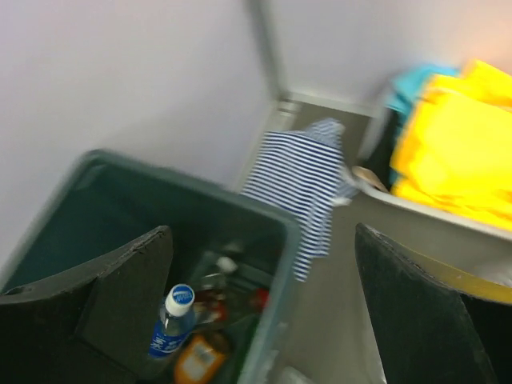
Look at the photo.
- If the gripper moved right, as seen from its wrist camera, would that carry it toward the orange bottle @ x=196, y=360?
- no
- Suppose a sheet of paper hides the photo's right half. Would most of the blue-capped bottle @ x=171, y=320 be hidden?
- no
